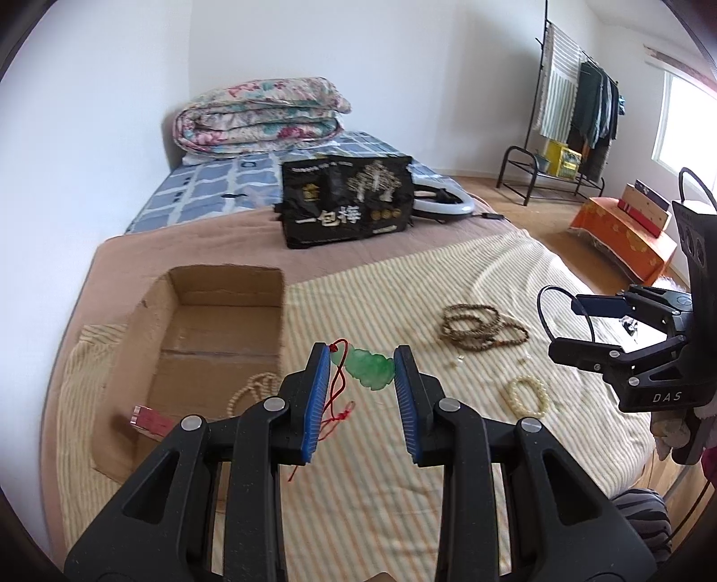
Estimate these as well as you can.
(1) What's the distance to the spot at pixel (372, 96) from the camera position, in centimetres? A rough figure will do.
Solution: 140 centimetres
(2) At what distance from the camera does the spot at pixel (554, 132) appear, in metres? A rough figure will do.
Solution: 1.47 metres
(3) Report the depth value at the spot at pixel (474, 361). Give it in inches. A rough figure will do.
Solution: 12 inches
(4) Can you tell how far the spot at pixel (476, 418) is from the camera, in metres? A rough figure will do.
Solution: 0.07 metres
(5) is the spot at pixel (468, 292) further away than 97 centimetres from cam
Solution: no
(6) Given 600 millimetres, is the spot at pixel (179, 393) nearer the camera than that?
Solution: yes
